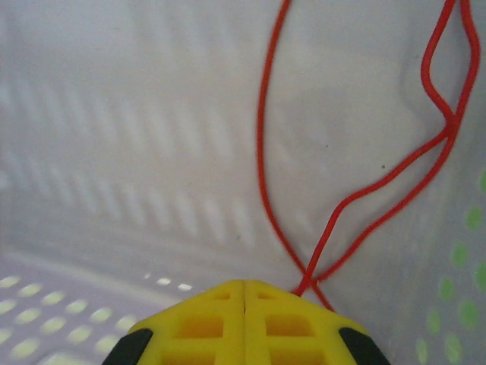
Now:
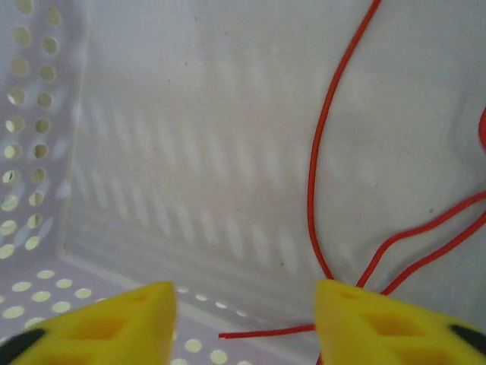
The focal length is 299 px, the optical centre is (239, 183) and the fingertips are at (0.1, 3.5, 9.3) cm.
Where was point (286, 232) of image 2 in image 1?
[240, 204]
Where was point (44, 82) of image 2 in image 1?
out of view
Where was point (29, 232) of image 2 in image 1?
out of view
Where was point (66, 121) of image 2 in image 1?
out of view
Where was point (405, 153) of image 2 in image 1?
[352, 110]
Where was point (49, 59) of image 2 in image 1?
out of view
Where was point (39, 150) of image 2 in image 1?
out of view
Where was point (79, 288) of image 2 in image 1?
[26, 285]
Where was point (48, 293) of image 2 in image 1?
out of view
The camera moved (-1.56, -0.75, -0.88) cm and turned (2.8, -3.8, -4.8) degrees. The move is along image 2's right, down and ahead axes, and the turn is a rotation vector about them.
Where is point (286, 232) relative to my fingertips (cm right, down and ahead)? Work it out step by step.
In image 1: (240, 204)
Lens distortion: small
With the camera's turn undone = (240, 204) rotated by (-2.8, 3.8, 4.8) degrees = (258, 220)
Shift in x = 258 - 286 = -28 px
Pixels from centre = 258 - 239 = 19 px
Depth = (focal length × move right - pixels from centre × move ahead) / shift = (299 × (-1.56) - 19 × (-0.88)) / (-28) = (-466.44 - (-16.72)) / (-28) = -449.72 / (-28) = 16.1 cm
Right of the camera = (x - centre x) × depth / focal length = (286 - 239) × 16.1 / 299 = 2.5 cm
Down from the camera = (y - centre y) × depth / focal length = (232 - 183) × 16.1 / 299 = 2.6 cm
From the fingertips = (right, down, depth) - fingertips = (2.5, 2.6, 16.1) - (0.1, 3.5, 9.3) = (2.4, -0.9, 6.8) cm
Between the fingers? no
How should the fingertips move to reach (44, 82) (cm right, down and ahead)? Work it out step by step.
In image 1: out of view, so can't triangulate
Estimated depth ≈ 15.7 cm
Right of the camera ≈ -10.4 cm
Down from the camera ≈ -5.4 cm
From the fingertips = (right, down, depth) - fingertips = (-10.4, -5.4, 15.7) - (0.1, 3.5, 9.3) = (-10.5, -8.9, 6.4) cm
Between the fingers? no
